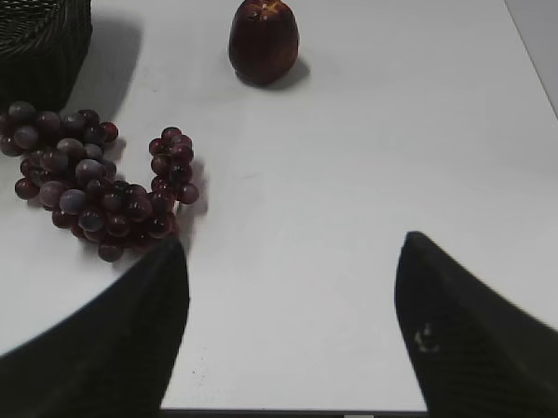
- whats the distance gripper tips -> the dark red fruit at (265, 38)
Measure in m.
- 0.319 meters
